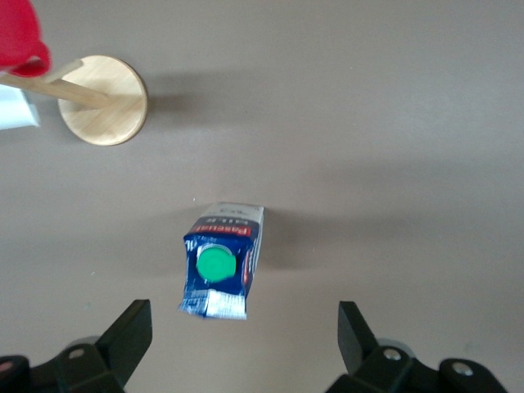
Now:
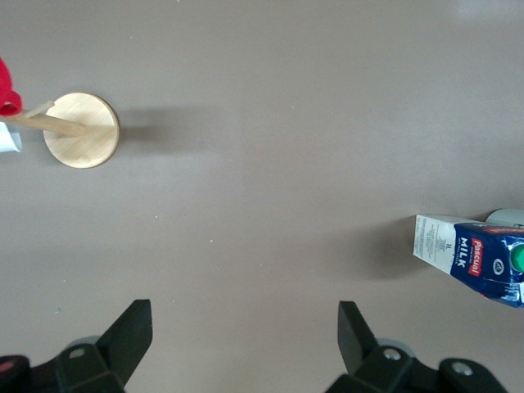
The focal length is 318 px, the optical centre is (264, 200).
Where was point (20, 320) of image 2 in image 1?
[46, 315]
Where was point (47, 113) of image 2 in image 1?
[65, 79]
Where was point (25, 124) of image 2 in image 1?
[46, 92]
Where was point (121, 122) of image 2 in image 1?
[149, 90]
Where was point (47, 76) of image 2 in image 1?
[59, 36]
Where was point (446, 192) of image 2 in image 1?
[523, 165]
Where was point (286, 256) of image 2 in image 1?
[341, 240]
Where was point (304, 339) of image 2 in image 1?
hidden
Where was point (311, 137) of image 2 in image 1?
[371, 104]
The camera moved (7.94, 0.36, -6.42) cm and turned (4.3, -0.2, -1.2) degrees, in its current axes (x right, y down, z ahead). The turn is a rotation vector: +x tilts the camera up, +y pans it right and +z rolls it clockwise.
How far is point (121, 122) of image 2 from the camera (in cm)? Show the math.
Match in image 1: (149, 90)
Lens distortion: small
With the camera's turn undone = (149, 90) rotated by (-4.3, 0.2, 1.2) degrees = (155, 114)
Shift in x = 155 - 121 = 34 px
Pixels from centre = 155 - 264 = -109 px
Depth = (focal length * move right - pixels from centre * move ahead) / shift = (318 * 7.94 - (-109) * (-6.42)) / 34 = (2524.92 - 699.78) / 34 = 1825.14 / 34 = 53.7 cm
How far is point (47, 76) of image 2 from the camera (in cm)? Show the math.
Match in image 1: (59, 36)
Lens distortion: small
With the camera's turn undone = (59, 36) rotated by (-4.3, 0.2, 1.2) degrees = (71, 61)
Shift in x = 71 - 47 = 24 px
Pixels from centre = 71 - 264 = -193 px
Depth = (focal length * move right - pixels from centre * move ahead) / shift = (318 * 7.94 - (-193) * (-6.42)) / 24 = (2524.92 - 1239.06) / 24 = 1285.86 / 24 = 53.6 cm
